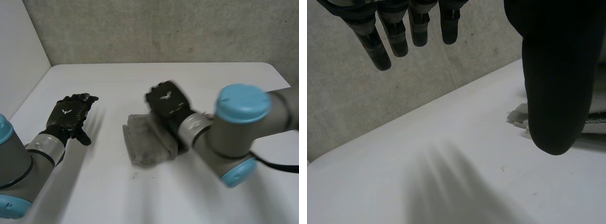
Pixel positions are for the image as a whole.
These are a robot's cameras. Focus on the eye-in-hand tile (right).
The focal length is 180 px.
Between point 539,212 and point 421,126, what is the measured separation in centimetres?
37.4

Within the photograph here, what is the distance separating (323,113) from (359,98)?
0.387 feet

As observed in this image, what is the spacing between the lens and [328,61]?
1.849 feet

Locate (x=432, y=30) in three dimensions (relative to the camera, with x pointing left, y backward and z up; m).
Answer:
(0.086, -0.653, 0.299)

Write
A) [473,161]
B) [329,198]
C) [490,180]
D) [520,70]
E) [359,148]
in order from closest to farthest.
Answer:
[490,180] < [473,161] < [329,198] < [359,148] < [520,70]

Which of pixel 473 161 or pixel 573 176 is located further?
pixel 473 161

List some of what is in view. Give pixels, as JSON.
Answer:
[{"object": "small pale tag", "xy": [528, 133]}]

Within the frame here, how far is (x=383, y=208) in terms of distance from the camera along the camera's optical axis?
0.808 ft

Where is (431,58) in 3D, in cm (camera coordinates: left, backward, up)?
(9.3, -67.1, 20.2)

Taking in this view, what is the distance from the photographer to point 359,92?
61.1cm

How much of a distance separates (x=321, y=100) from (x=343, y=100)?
0.061 metres

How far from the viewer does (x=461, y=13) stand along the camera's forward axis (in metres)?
0.677

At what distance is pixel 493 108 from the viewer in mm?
422

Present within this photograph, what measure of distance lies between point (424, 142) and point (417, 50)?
15.33 inches

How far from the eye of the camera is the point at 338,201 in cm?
30.6

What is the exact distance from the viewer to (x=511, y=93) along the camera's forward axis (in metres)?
0.467

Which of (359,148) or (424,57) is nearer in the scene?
(359,148)

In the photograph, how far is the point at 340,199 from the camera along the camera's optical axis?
0.311 meters
